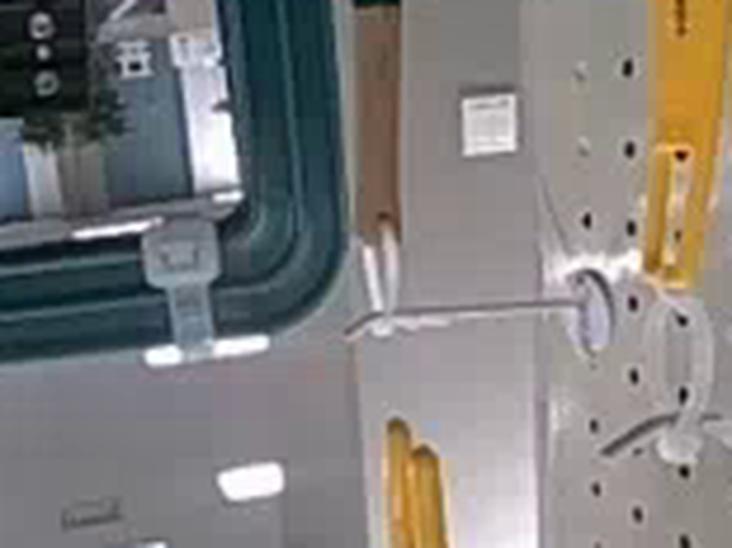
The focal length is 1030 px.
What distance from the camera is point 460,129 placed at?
2.744m

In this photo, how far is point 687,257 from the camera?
23.9cm

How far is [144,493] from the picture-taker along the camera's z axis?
3226mm

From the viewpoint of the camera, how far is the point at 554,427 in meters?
0.484

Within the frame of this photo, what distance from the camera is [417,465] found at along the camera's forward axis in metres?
0.403

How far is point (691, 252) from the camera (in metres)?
0.239

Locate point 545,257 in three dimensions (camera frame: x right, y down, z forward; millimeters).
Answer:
(74, -6, 467)

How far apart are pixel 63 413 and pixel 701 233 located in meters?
3.470

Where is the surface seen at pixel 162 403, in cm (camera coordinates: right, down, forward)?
(-72.0, 46.1, 356.2)

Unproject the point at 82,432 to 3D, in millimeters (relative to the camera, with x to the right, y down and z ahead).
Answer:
(-976, 547, 3417)

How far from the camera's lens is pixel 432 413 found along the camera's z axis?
2.446m

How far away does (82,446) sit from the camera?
3363 millimetres

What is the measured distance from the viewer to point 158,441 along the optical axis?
3.409m

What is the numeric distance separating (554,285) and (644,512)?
0.102 m

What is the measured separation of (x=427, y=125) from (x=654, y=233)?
249.5cm
